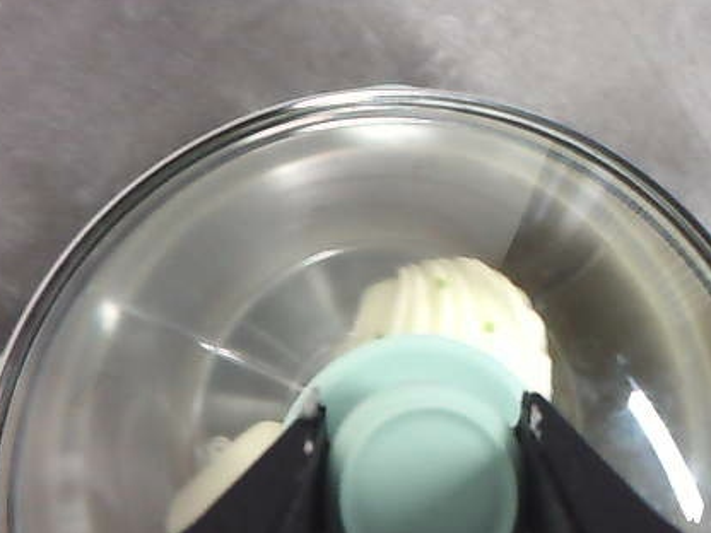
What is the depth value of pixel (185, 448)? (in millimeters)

Looks like 182 millimetres.

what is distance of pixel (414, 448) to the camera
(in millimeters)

I'd say 108 millimetres.

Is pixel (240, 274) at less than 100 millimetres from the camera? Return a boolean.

false

